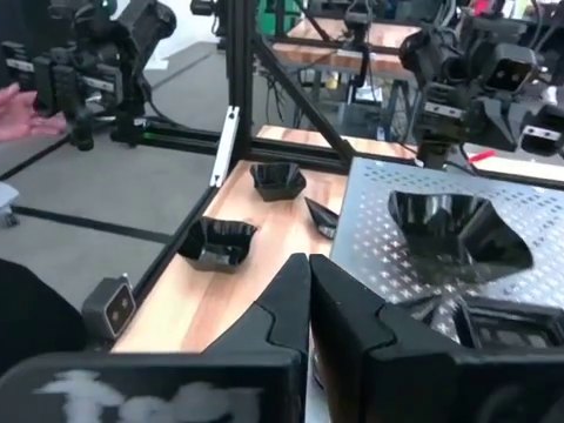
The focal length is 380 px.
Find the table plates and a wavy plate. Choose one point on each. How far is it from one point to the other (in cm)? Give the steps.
Table plates: at (221, 241), depth ~ 52.7 cm
Wavy plate: at (460, 229), depth ~ 31.6 cm
Difference in the image plane ~ 23.1 cm
Depth difference = 52.7 - 31.6 = 21.1 cm
Straight-line distance = sqrt(difference in the image plane**2 + depth difference**2) = sqrt(23.1**2 + 21.1**2) = 31.3 cm
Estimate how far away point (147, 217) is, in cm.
205.4
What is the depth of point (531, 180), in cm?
70.3
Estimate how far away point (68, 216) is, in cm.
203.5
